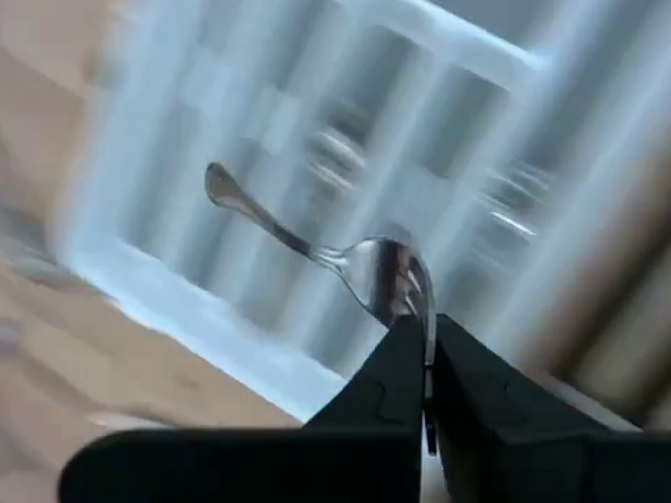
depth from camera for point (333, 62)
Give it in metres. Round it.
Roughly 0.30 m from the viewpoint.
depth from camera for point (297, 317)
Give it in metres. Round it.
Roughly 0.34 m from the viewpoint.
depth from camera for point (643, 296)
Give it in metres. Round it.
Roughly 0.26 m from the viewpoint.
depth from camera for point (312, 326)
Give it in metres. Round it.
Roughly 0.33 m from the viewpoint.
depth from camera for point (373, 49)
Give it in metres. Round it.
Roughly 0.29 m from the viewpoint.
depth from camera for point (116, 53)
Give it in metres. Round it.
Roughly 0.36 m from the viewpoint.
